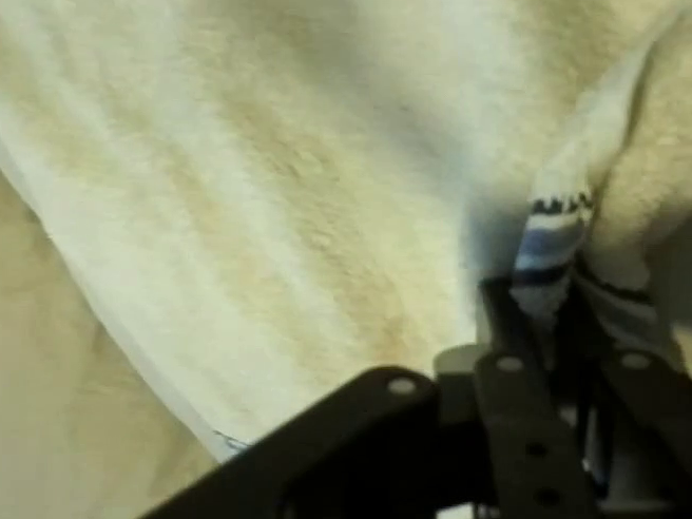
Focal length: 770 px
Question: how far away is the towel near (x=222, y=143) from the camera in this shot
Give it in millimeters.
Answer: Estimated at 212 millimeters.

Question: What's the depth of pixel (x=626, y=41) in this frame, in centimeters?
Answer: It's 14.8 centimeters away.

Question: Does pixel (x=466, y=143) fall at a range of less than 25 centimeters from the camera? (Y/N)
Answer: Y

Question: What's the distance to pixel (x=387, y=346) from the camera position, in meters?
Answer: Pixel (x=387, y=346) sits about 0.220 meters away.

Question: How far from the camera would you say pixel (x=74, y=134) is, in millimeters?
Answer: That's 257 millimeters.

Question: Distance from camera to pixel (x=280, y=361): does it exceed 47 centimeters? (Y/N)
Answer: N

